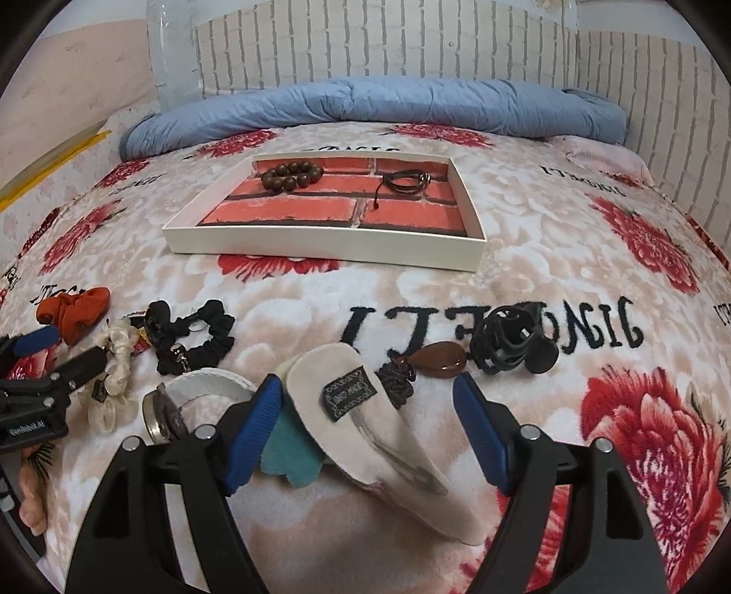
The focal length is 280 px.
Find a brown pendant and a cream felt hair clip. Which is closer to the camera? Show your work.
Brown pendant: pixel (441, 360), depth: about 16.8 cm
Cream felt hair clip: pixel (365, 411), depth: about 12.4 cm
Comparison: 12.4 < 16.8
Answer: cream felt hair clip
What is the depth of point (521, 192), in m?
0.36
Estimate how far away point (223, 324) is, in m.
0.18
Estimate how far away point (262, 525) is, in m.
0.09
